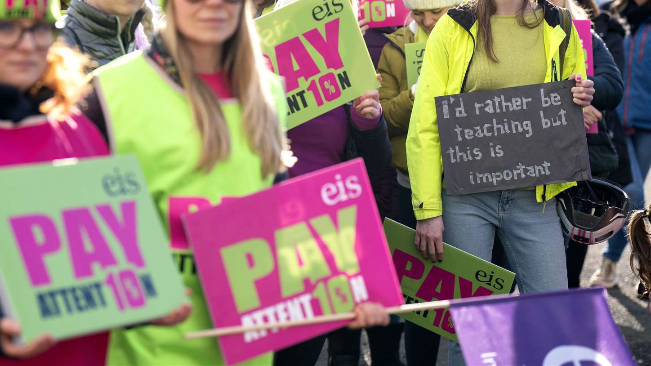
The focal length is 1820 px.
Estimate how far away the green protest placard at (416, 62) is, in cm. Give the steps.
Edges: (411, 42), (411, 88)
True size ~ 23.0 cm
Size in the image = 88 - 42 = 46 px
Distance = focal length * true size / size in the image = 1820 * 23.0 / 46 = 910.0 cm
